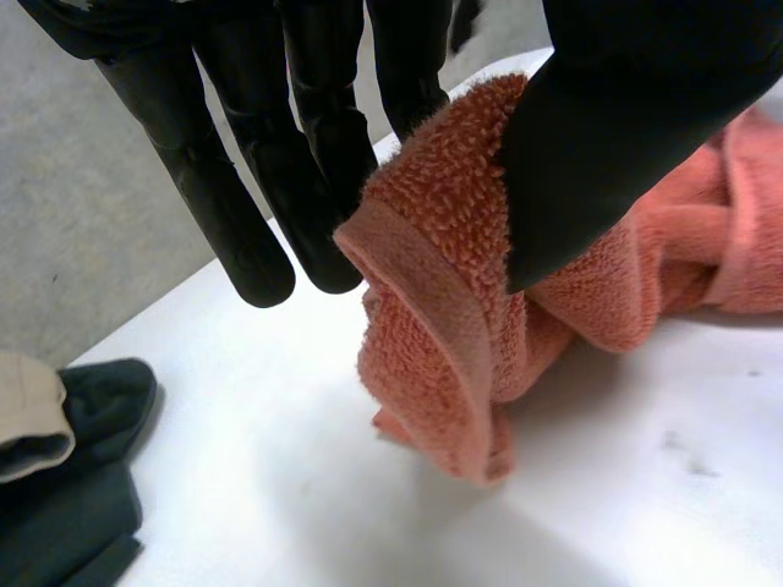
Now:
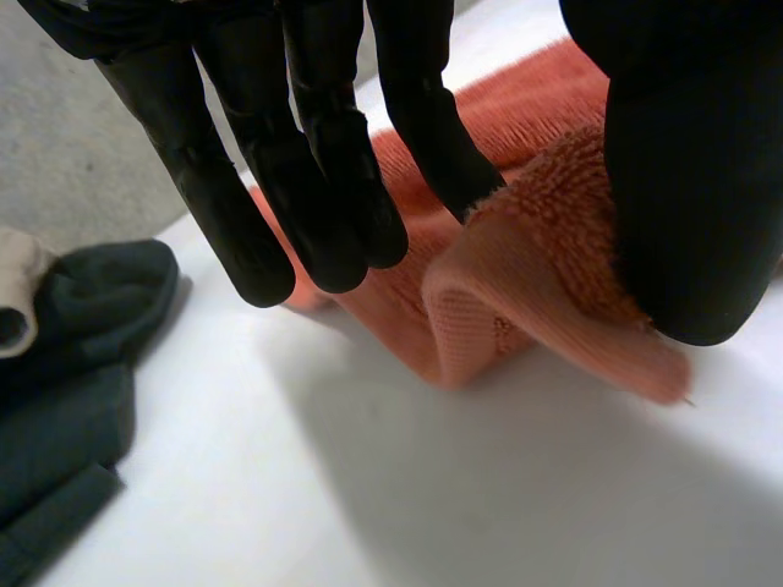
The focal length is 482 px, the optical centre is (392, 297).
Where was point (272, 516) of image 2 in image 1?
[250, 550]
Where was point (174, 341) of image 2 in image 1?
[159, 440]
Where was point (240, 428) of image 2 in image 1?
[223, 501]
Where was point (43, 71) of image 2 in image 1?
[18, 203]
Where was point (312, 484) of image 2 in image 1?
[272, 530]
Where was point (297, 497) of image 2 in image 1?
[264, 537]
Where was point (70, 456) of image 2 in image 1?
[103, 529]
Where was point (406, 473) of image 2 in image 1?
[322, 519]
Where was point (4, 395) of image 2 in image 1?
[37, 490]
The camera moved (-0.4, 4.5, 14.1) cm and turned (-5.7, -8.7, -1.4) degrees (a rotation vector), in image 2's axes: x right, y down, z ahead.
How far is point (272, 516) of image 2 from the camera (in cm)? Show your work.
Same point in image 1: (250, 550)
Lens distortion: small
With the camera's turn undone = (250, 550) rotated by (5.7, 8.7, 1.4) degrees = (326, 482)
Disparity in x = 326 - 272 = 54 px
Pixels from centre = 326 - 392 = -66 px
Depth = (focal length × move right - pixels from centre × move ahead) / disparity = (482 × (-0.4) - (-66) × 14.1) / 54 = (-192.8 - (-930.6)) / 54 = 737.8 / 54 = 13.7 cm
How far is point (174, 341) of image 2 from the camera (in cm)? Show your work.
Same point in image 1: (159, 440)
Lens distortion: small
With the camera's turn undone = (159, 440) rotated by (5.7, 8.7, 1.4) degrees = (245, 378)
Disparity in x = 245 - 174 = 71 px
Pixels from centre = 245 - 392 = -147 px
Depth = (focal length × move right - pixels from centre × move ahead) / disparity = (482 × (-0.4) - (-147) × 14.1) / 71 = (-192.8 - (-2072.7)) / 71 = 1879.9 / 71 = 26.5 cm
